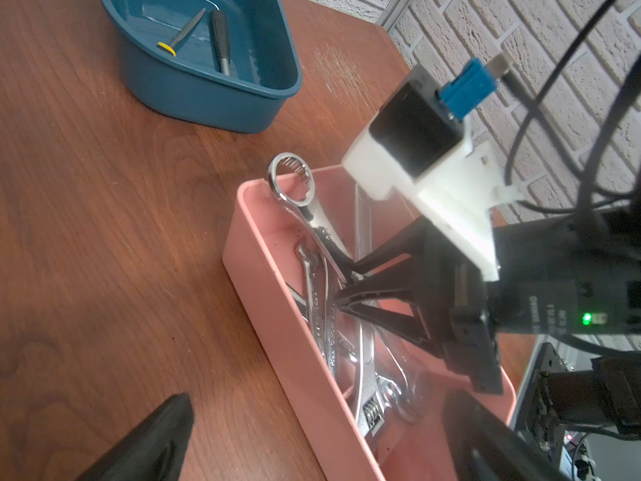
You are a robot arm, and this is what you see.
Q1. What's the distance to the spot at 275,28 from the camera position?
A1. 304 mm.

Q2. Between the spot at 267,120 and the spot at 123,425, what's closest to the camera?
A2. The spot at 123,425.

Q3. Estimate the camera's range to the spot at 453,358.
A3. 163 mm.

